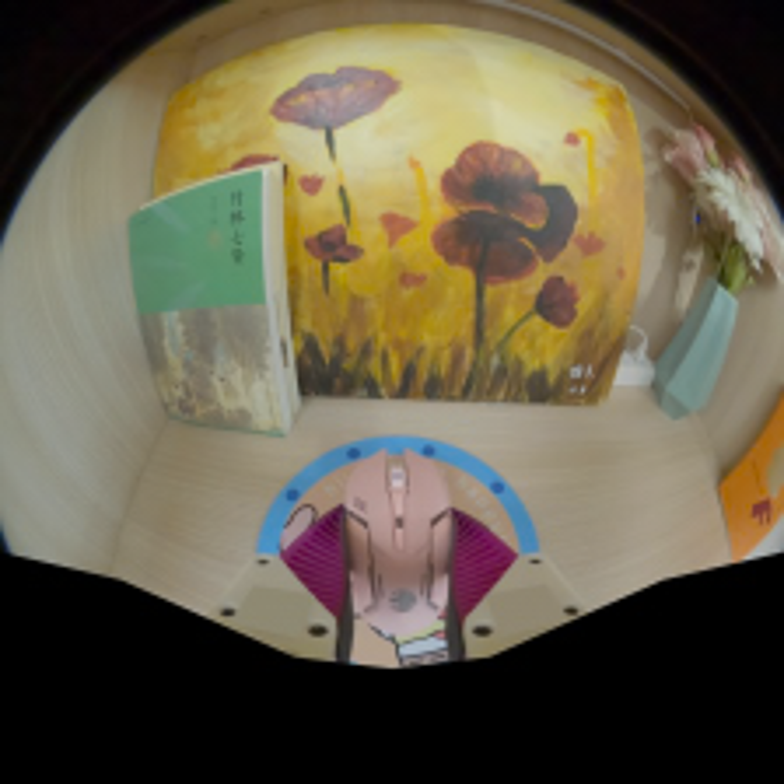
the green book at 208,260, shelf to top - 22 centimeters
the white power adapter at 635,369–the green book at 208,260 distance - 49 centimeters
